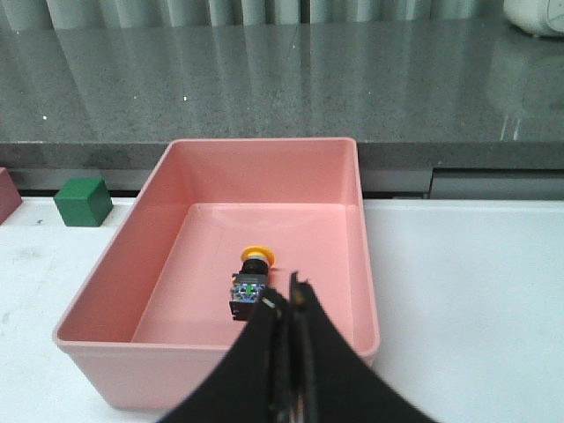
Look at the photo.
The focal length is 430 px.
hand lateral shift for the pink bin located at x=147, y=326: left 14 cm
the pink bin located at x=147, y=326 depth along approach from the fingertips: 27 cm
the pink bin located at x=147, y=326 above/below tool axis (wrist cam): down 21 cm
